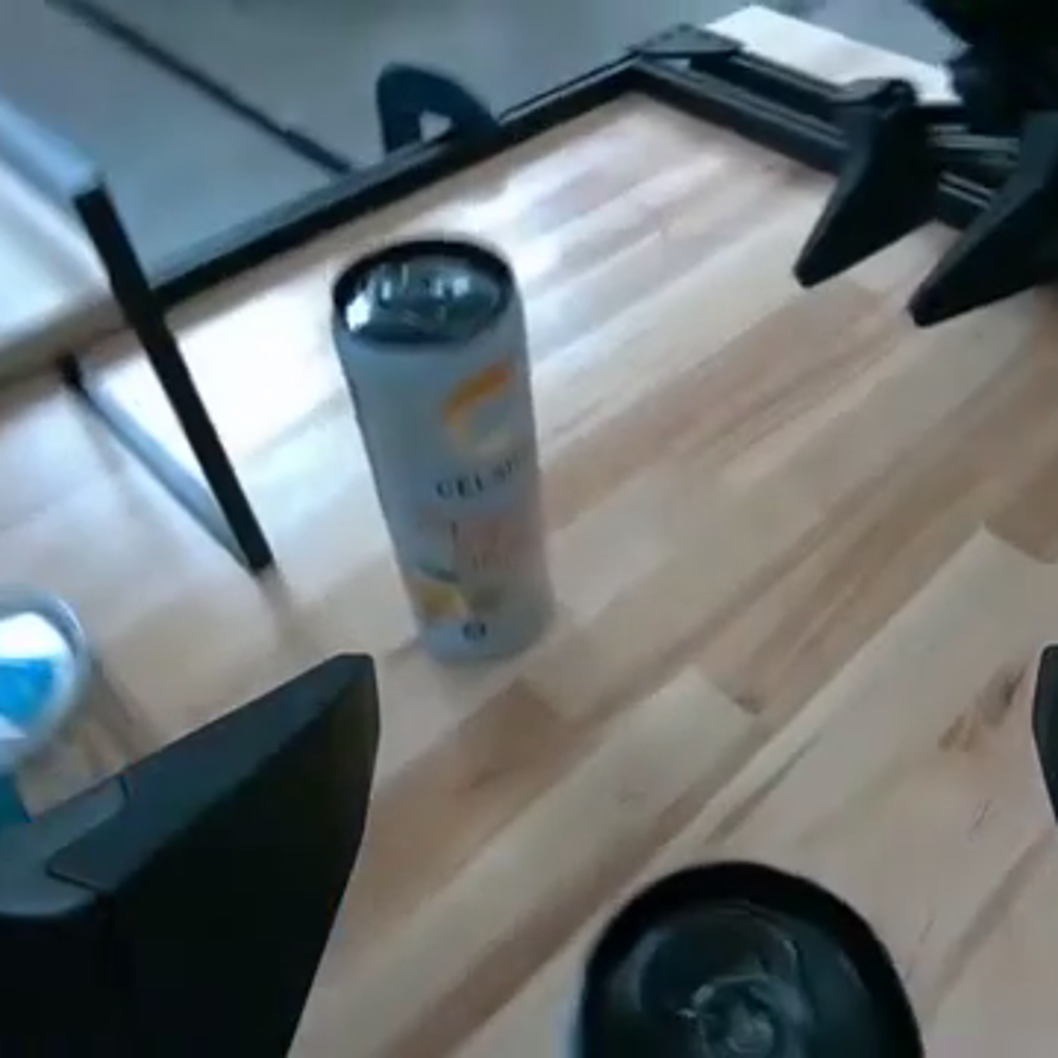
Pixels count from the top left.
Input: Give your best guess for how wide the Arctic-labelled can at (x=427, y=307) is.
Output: 53 mm.
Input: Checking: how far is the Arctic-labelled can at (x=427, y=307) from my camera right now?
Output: 275 mm.
